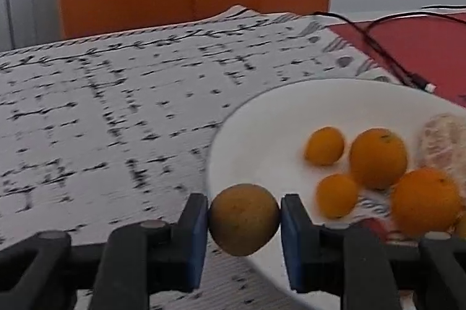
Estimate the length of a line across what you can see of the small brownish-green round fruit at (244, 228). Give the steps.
Real size ≈ 2.3 cm
Opposite edges: (244, 183), (244, 256)
Size in the image = 256 - 183 = 73 px
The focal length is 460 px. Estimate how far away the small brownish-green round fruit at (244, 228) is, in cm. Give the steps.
Depth = focal length · real size / size in the image = 460 · 2.3 / 73 = 14.5 cm
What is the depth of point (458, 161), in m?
0.267
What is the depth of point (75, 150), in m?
0.282
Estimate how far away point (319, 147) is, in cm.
28.2
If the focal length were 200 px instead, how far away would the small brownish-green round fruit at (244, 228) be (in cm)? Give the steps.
Depth = focal length · real size / size in the image = 200 · 2.3 / 73 = 6.3 cm
